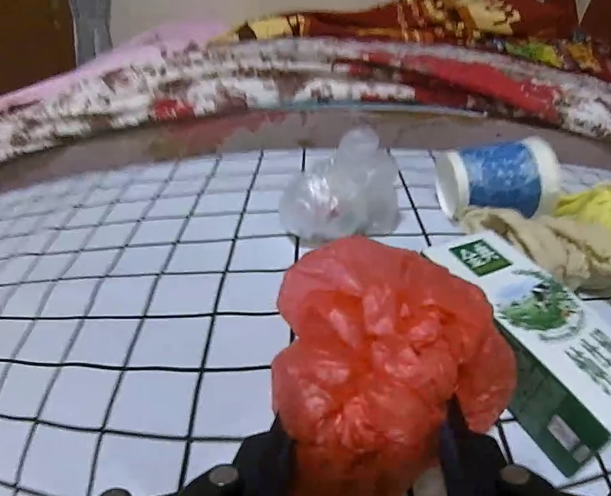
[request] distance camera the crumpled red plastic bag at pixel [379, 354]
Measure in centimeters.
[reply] 9.7 cm.
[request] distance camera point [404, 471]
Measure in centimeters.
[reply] 8.7 cm.
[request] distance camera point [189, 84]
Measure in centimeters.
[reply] 44.2 cm.
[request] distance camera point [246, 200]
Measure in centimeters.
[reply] 32.1 cm.
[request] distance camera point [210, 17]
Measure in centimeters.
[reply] 158.3 cm.
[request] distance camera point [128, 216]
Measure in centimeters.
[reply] 31.6 cm.
